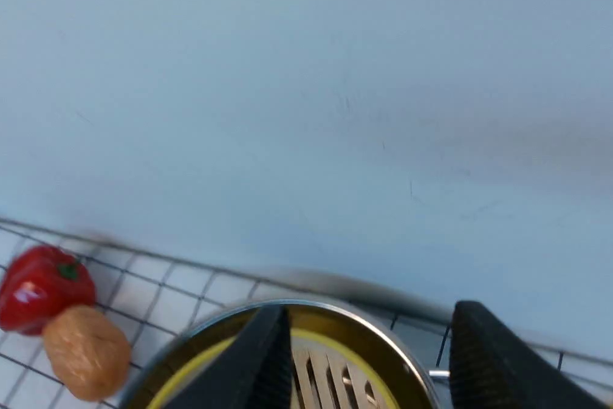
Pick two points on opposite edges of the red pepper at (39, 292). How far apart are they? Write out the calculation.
Physical size: about 6.8 cm
Opposite edges: (19, 255), (53, 316)
Apparent size = sqrt((53 - 19)^2 + (316 - 255)^2) = 70 px
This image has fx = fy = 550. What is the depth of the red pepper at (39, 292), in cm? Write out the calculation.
Depth = focal length * physical size / apparent size = 550 * 6.8 / 70 = 53.4 cm
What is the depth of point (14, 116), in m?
0.405
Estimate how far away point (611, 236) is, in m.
0.300
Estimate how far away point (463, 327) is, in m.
0.107
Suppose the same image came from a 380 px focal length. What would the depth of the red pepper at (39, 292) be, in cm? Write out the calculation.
Depth = focal length * physical size / apparent size = 380 * 6.8 / 70 = 36.9 cm
